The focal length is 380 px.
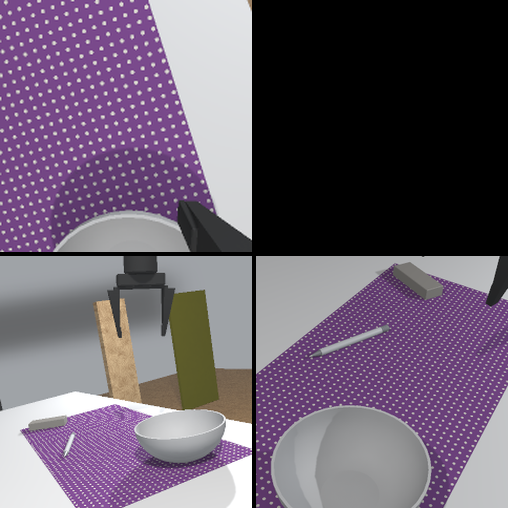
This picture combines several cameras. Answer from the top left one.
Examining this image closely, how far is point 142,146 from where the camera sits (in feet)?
1.207

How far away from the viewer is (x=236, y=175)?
1.206ft

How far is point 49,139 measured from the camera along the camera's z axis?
37.1 cm

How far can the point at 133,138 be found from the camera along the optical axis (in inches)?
14.46

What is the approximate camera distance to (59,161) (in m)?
0.374
